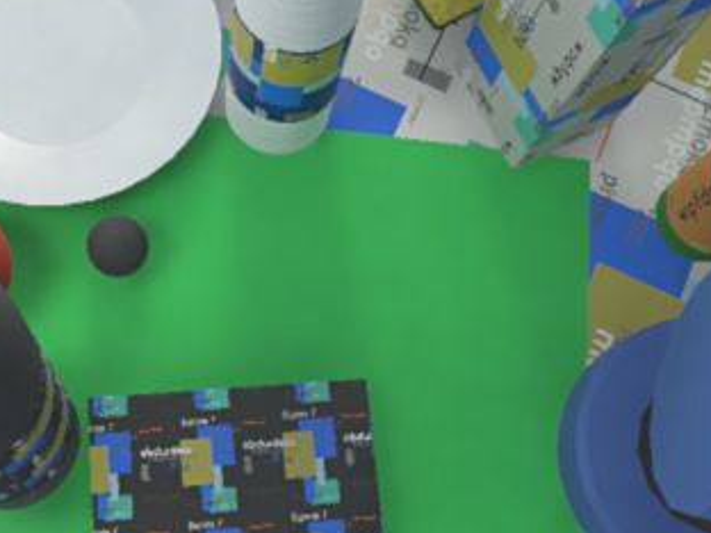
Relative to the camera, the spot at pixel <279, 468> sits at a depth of 52.4 cm.
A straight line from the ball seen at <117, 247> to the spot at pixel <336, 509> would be 17.4 cm long.
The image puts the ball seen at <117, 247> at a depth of 52.8 cm.
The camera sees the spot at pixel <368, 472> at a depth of 53.0 cm.
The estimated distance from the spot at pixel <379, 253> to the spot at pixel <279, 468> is 13.4 cm.
